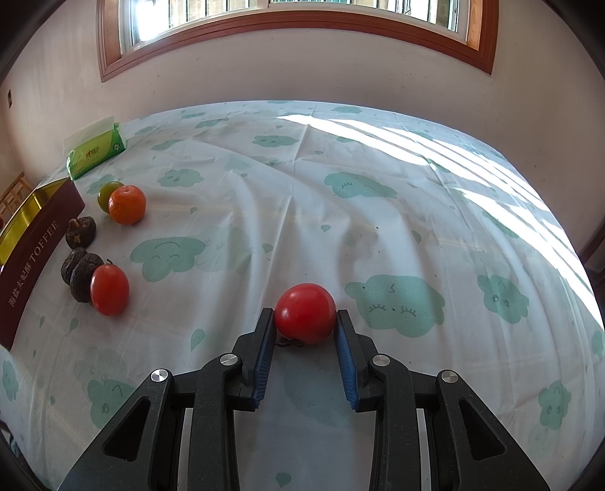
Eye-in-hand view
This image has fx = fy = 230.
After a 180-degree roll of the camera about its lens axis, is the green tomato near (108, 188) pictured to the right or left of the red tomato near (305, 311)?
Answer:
Right.
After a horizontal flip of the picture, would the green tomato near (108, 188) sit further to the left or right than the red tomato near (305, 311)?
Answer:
Right.
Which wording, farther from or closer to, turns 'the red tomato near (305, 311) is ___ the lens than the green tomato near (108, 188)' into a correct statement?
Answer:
Closer to.
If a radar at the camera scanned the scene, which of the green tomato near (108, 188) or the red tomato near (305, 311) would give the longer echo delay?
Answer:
The green tomato.
